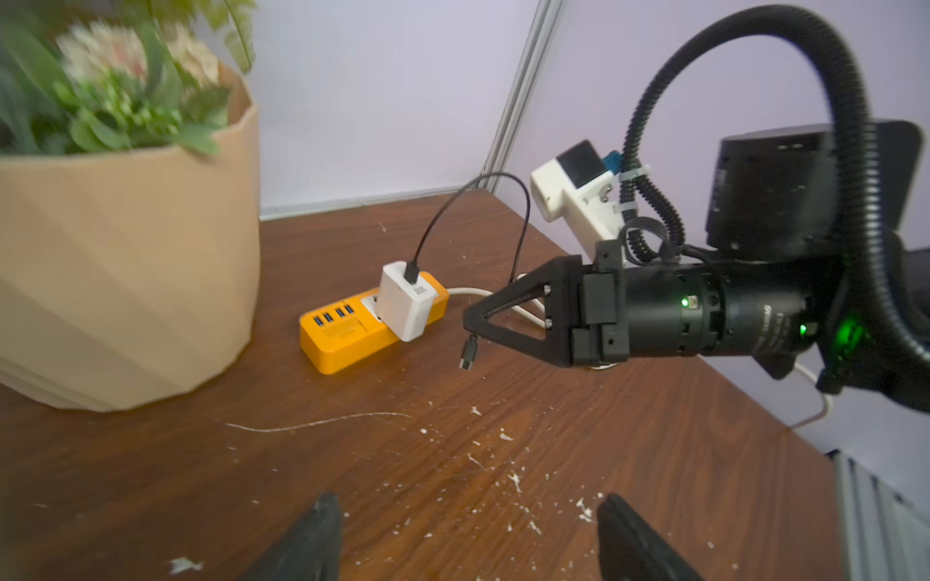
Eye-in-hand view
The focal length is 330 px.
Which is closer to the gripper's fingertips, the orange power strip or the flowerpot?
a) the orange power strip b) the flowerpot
b)
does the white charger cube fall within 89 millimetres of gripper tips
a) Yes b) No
b)
